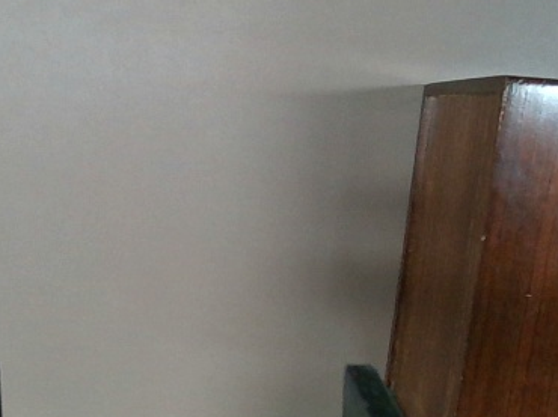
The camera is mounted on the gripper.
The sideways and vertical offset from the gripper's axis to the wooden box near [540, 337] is 0.245 meters to the right and 0.075 meters down.
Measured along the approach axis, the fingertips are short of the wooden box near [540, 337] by 0.241 meters.
